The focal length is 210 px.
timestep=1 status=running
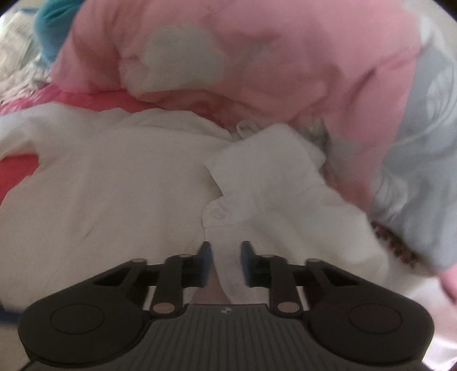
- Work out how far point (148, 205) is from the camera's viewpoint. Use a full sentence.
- The distance from the camera to point (148, 205) comes out to 17.4 centimetres.
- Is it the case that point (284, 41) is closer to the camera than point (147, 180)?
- Yes
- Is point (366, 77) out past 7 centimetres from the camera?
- Yes
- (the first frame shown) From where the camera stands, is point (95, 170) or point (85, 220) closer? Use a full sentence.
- The nearer to the camera, of point (95, 170) and point (85, 220), is point (85, 220).
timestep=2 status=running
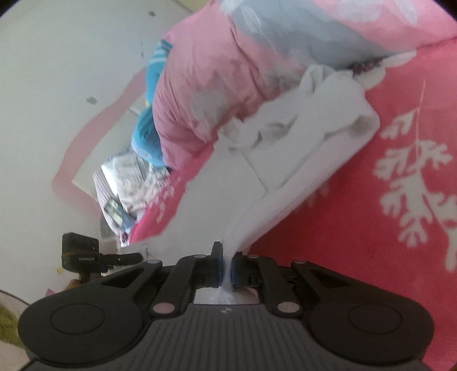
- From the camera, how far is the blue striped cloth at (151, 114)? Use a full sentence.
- The estimated depth of the blue striped cloth at (151, 114) from the camera is 55.8 centimetres.
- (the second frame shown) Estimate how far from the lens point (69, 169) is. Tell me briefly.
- Measured from the camera, point (69, 169) is 109.4 centimetres away.
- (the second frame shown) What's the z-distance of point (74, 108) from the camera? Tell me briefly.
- Point (74, 108) lies at roughly 112.7 centimetres from the camera.
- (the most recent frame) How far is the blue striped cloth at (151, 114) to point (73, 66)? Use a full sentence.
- The direct distance between the blue striped cloth at (151, 114) and point (73, 66) works out to 135.8 centimetres.
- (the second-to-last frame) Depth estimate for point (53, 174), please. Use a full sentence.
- Relative to the camera, point (53, 174) sits at a depth of 17.0 centimetres.
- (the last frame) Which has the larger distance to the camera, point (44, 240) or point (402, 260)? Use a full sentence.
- Measured from the camera, the farther of point (44, 240) and point (402, 260) is point (44, 240).
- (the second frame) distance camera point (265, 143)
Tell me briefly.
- Point (265, 143) is at a depth of 34.6 centimetres.
